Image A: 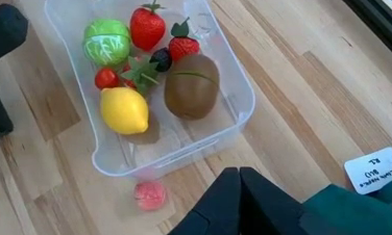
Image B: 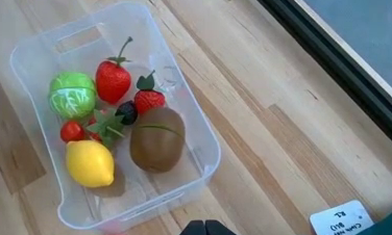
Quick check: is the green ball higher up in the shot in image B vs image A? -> no
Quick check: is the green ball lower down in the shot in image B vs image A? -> yes
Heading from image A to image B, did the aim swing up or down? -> up
